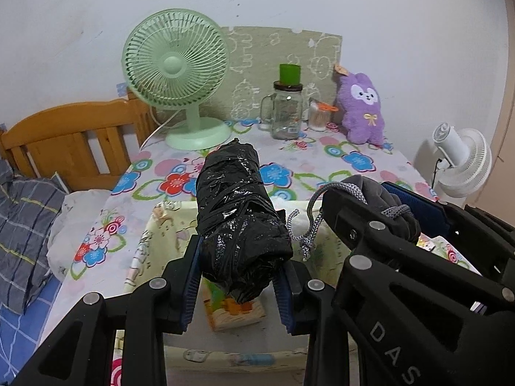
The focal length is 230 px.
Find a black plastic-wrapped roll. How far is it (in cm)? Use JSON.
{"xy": [247, 241], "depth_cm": 9.1}
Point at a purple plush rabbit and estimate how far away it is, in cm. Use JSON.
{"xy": [358, 98], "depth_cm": 51.2}
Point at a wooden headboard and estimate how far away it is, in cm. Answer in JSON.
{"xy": [52, 134], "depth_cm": 64.7}
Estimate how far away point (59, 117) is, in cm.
60.8
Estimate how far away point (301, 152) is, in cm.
50.2
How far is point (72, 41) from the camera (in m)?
0.480
